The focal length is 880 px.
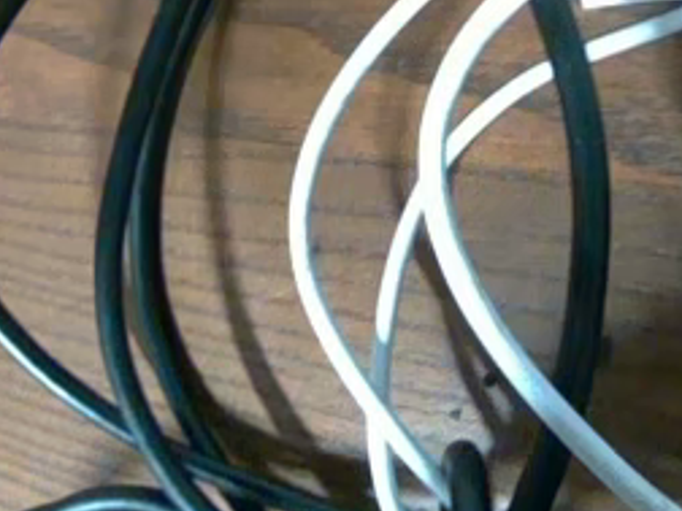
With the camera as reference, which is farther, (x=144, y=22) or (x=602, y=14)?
(x=144, y=22)

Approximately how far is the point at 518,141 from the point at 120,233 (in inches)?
2.69

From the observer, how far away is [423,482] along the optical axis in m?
0.13

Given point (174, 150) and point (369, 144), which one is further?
point (174, 150)

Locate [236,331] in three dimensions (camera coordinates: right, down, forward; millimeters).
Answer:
(-18, 14, 158)

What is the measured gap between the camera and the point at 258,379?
15.5 cm

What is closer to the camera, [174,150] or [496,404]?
[496,404]

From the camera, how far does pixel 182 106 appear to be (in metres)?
0.17

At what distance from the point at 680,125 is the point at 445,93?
0.03 meters

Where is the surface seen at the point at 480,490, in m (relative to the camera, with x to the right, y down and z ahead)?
(0.017, 0.029, 0.104)

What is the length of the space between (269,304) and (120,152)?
35mm

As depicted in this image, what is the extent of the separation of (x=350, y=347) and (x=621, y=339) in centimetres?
4.2

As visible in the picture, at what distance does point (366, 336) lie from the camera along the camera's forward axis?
144 millimetres

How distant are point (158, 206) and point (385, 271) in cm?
4.9

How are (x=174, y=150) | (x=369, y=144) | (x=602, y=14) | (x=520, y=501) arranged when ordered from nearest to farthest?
(x=520, y=501), (x=602, y=14), (x=369, y=144), (x=174, y=150)

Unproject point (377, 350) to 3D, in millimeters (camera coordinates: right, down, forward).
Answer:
(6, 15, 139)

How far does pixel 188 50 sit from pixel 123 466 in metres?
0.08

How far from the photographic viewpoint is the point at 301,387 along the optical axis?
0.15m

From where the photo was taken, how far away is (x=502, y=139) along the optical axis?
0.438 ft

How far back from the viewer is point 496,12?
4.65 inches

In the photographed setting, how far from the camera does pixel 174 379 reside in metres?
0.16

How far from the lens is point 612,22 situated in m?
0.12

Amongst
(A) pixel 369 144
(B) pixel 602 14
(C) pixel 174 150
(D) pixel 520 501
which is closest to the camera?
(D) pixel 520 501
